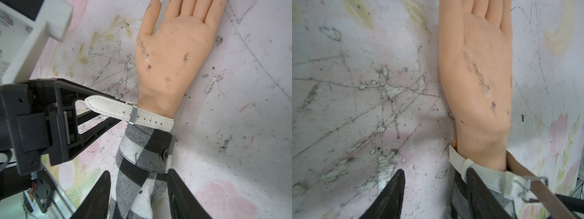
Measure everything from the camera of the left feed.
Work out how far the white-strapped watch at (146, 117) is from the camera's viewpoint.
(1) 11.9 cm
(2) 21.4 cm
(1) 11.9 cm
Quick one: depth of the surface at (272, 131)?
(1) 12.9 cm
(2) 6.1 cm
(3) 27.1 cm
(1) 12.9 cm
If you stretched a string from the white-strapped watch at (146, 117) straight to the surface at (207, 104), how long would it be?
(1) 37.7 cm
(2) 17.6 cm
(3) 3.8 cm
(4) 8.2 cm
(4) 8.2 cm
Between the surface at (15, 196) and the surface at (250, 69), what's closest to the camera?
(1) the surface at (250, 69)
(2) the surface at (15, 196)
(1) the surface at (250, 69)
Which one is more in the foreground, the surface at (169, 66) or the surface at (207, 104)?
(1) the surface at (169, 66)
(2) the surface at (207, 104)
(1) the surface at (169, 66)
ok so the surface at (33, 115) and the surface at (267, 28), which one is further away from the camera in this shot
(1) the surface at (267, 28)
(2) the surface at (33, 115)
(1) the surface at (267, 28)
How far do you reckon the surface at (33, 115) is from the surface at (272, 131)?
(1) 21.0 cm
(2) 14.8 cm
(1) 21.0 cm
